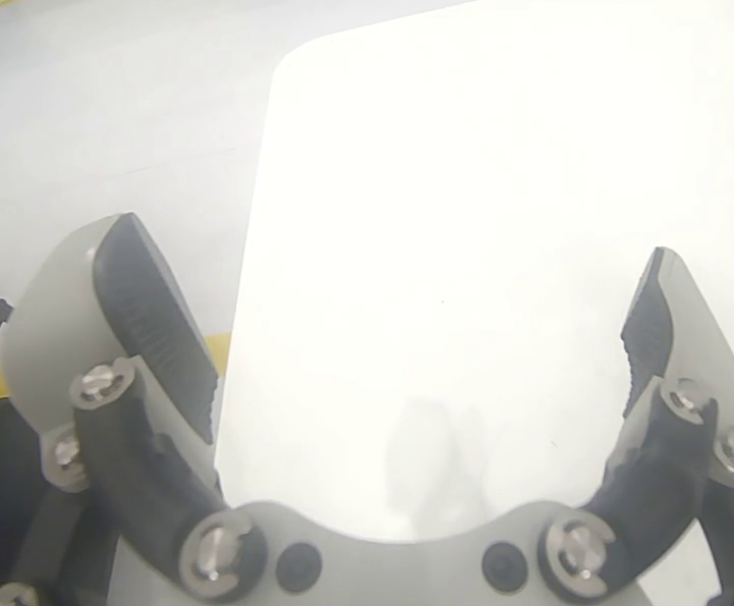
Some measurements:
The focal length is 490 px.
### How much distance separates the camera from point column 488, row 229? Report lengths in mm.
294 mm

### What is the distance between the camera and point column 507, row 418? Report lengths in mm.
242 mm

### Estimate the distance from the camera to point column 208, row 304. Report lengths in mm.
1302 mm

### Do you think point column 446, row 100 or point column 726, row 520 is closer to the camera?
Point column 726, row 520

### Along the viewing direction, how far away is point column 305, row 164? Report lengths in mm.
368 mm

### Find the distance between point column 49, row 49 and the camera. Report lengths in mm.
2316 mm

